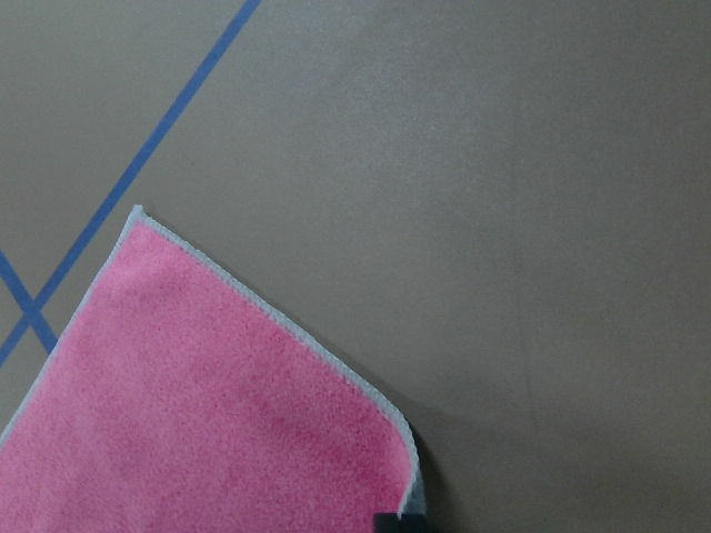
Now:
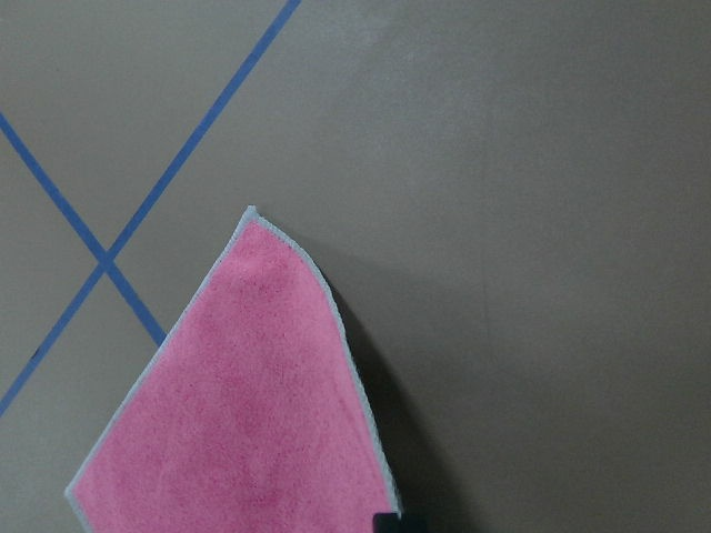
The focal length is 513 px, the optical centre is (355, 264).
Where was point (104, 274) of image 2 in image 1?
[30, 328]
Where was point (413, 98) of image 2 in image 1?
[414, 94]
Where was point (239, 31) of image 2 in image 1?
[197, 28]
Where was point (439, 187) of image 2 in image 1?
[452, 208]
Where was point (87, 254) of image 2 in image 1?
[11, 304]
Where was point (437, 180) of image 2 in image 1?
[449, 199]
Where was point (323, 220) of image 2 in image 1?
[299, 256]
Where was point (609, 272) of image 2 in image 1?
[710, 324]
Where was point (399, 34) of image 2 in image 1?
[393, 17]
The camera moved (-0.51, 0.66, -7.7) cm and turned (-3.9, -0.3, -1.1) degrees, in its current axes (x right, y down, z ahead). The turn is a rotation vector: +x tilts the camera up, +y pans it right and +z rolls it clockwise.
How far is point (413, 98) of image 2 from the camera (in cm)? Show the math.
In image 1: (414, 94)
Lens distortion: small
Corrected for the turn = (414, 94) rotated by (3.9, 0.3, 1.1) degrees = (422, 55)
Disparity in y = 55 - 98 = -43 px
Pixels from centre = 55 - 264 = -209 px
Depth = (focal length * move down - pixels from centre * move ahead) / disparity = (513 * 0.66 - (-209) * (-7.7)) / (-43) = (338.58 - 1609.3) / (-43) = -1270.72 / (-43) = 29.6 cm
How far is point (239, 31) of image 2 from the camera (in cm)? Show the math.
In image 1: (197, 28)
Lens distortion: small
Corrected for the turn = (197, 28) rotated by (3.9, 0.3, 1.1) degrees = (200, -18)
Disparity in y = -18 - 31 = -49 px
Pixels from centre = -18 - 264 = -282 px
Depth = (focal length * move down - pixels from centre * move ahead) / disparity = (513 * 0.66 - (-282) * (-7.7)) / (-49) = (338.58 - 2171.4) / (-49) = -1832.82 / (-49) = 37.4 cm
